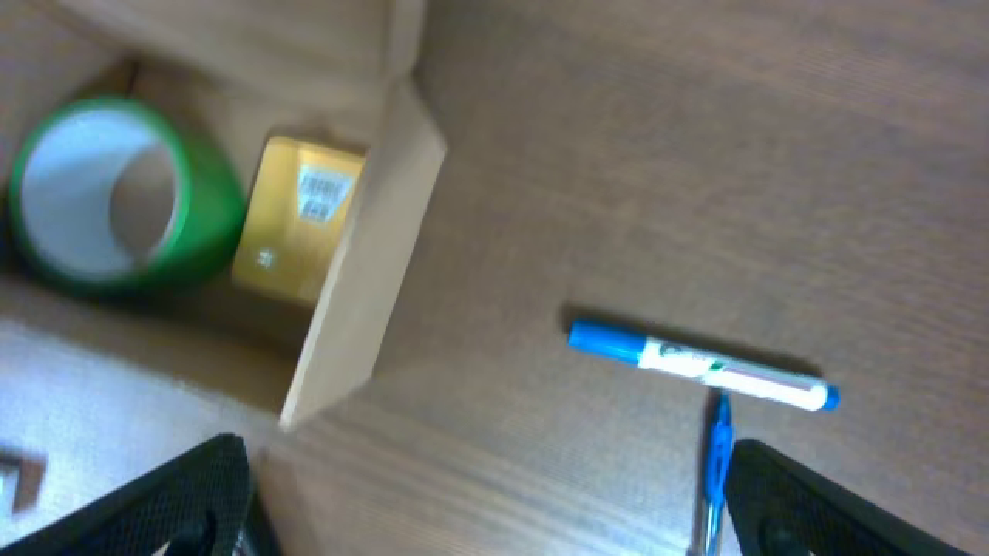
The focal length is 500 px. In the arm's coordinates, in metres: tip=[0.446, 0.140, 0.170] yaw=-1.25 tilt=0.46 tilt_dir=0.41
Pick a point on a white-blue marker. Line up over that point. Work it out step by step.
White-blue marker: pixel (736, 376)
Spot straight below the gripper: (506, 350)
Error right in the picture ≈ 0.115 m
Error up in the picture ≈ -0.011 m
Picture right, in the arm's axes = (cos(yaw), sin(yaw)) = (cos(-1.25), sin(-1.25)) = (0.315, -0.949)
Picture up, in the arm's axes = (-sin(yaw), cos(yaw)) = (0.949, 0.315)
Move = error right × picture right + error up × picture up = 0.115 × (0.315, -0.949) + (-0.011) × (0.949, 0.315) = (0.026, -0.113) m
New position = tip + move = (0.446, 0.140) + (0.026, -0.113) = (0.472, 0.027) m
Length of the move = √(0.026² + (-0.113)²) = 0.116 m
Lined up to begin with (within 0.02 m)? 0.116 ≥ 0.02, so no
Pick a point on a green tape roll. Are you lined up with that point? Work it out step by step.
Green tape roll: pixel (129, 207)
Spot straight below the gripper: (506, 350)
Error right in the picture ≈ -0.219 m
Error up in the picture ≈ 0.080 m
Picture right, in the arm's axes = (cos(yaw), sin(yaw)) = (cos(-1.25), sin(-1.25)) = (0.315, -0.949)
Picture up, in the arm's axes = (-sin(yaw), cos(yaw)) = (0.949, 0.315)
Move = error right × picture right + error up × picture up = -0.219 × (0.315, -0.949) + 0.080 × (0.949, 0.315) = (0.007, 0.233) m
New position = tip + move = (0.446, 0.140) + (0.007, 0.233) = (0.453, 0.373) m
Length of the move = √(0.007² + 0.233²) = 0.233 m
Lined up (within 0.02 m)? 0.233 ≥ 0.02, so no
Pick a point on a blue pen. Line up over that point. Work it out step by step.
Blue pen: pixel (722, 434)
Spot straight below the gripper: (506, 350)
Error right in the picture ≈ 0.110 m
Error up in the picture ≈ -0.042 m
Picture right, in the arm's axes = (cos(yaw), sin(yaw)) = (cos(-1.25), sin(-1.25)) = (0.315, -0.949)
Picture up, in the arm's axes = (-sin(yaw), cos(yaw)) = (0.949, 0.315)
Move = error right × picture right + error up × picture up = 0.110 × (0.315, -0.949) + (-0.042) × (0.949, 0.315) = (-0.005, -0.118) m
New position = tip + move = (0.446, 0.140) + (-0.005, -0.118) = (0.441, 0.022) m
Length of the move = √((-0.005)² + (-0.118)²) = 0.118 m
Lined up to begin with (within 0.02 m)? 0.118 ≥ 0.02, so no
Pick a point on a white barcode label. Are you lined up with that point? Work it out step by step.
White barcode label: pixel (325, 186)
Spot straight below the gripper: (506, 350)
Error right in the picture ≈ -0.095 m
Error up in the picture ≈ 0.088 m
Picture right, in the arm's axes = (cos(yaw), sin(yaw)) = (cos(-1.25), sin(-1.25)) = (0.315, -0.949)
Picture up, in the arm's axes = (-sin(yaw), cos(yaw)) = (0.949, 0.315)
Move = error right × picture right + error up × picture up = -0.095 × (0.315, -0.949) + 0.088 × (0.949, 0.315) = (0.054, 0.118) m
New position = tip + move = (0.446, 0.140) + (0.054, 0.118) = (0.500, 0.258) m
Length of the move = √(0.054² + 0.118²) = 0.130 m
Lined up (within 0.02 m)? 0.130 ≥ 0.02, so no
